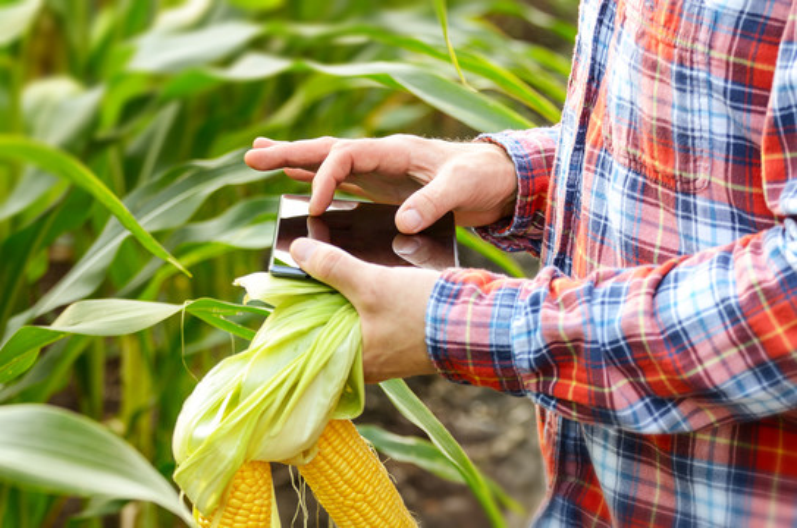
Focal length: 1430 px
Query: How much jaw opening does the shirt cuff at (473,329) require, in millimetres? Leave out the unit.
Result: 60
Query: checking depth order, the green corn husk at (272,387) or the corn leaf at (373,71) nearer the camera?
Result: green corn husk
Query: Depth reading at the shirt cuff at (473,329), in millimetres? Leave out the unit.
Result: 941
